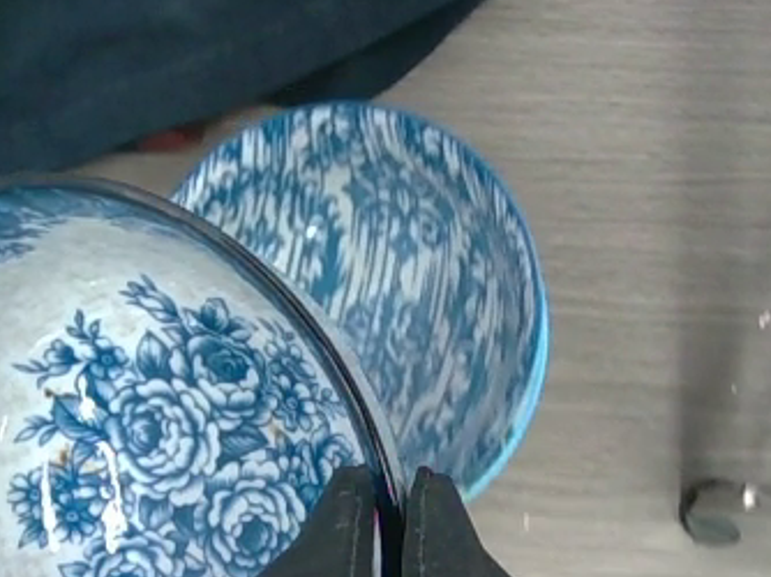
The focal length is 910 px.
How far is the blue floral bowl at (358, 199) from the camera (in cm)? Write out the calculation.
True size ≈ 10.5 cm
Edges: (273, 118), (531, 413)
Size in pixels = √((531 - 273)² + (413 - 118)²) = 392 px
Depth = focal length × true size / size in pixels = 910 × 10.5 / 392 = 24.4 cm
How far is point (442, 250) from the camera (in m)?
0.266
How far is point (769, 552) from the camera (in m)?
0.315
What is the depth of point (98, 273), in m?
0.160
